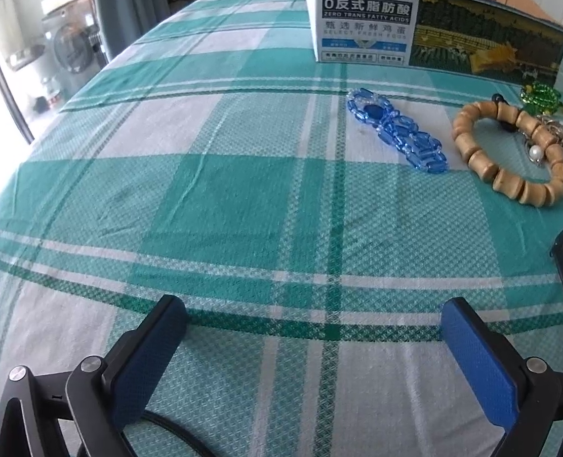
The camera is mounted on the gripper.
The depth of the pearl seen at column 535, row 143 is 5.9 in.
In camera coordinates, the open cardboard box seen at column 438, row 20 has a depth of 7.4 in.
When the surface at column 149, row 245 and the surface at column 465, row 442 are compared by distance to the camera, the closer is the surface at column 465, row 442.
